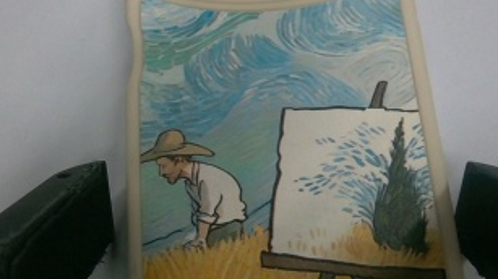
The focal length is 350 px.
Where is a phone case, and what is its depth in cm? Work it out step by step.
Position in the image: (296, 250)
Edge pixels: (128, 150), (440, 150)
Size in pixels = 440 - 128 = 312 px
Real size ≈ 8.2 cm
Depth = focal length · real size / size in pixels = 350 · 8.2 / 312 = 9.2 cm
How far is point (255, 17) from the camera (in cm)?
9.9
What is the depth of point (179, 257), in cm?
8.7
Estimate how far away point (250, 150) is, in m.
0.09
